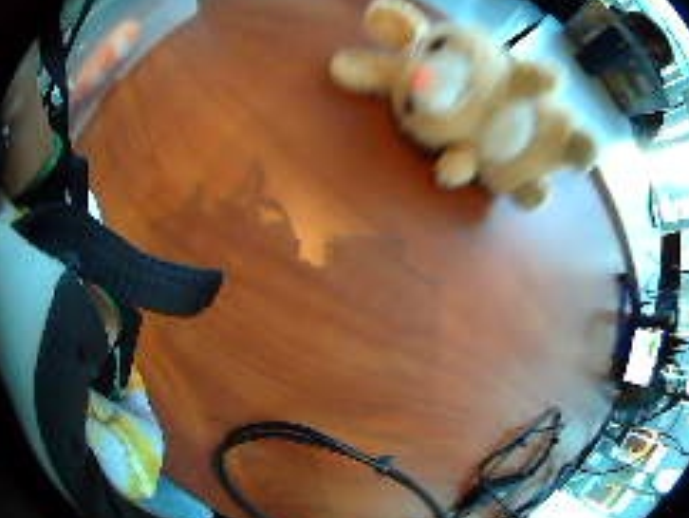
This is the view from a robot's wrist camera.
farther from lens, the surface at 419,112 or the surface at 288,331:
The surface at 288,331.
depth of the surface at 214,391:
12 cm.
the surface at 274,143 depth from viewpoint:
12 cm.
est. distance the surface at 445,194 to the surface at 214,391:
21 cm.
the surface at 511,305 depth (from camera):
14 cm.
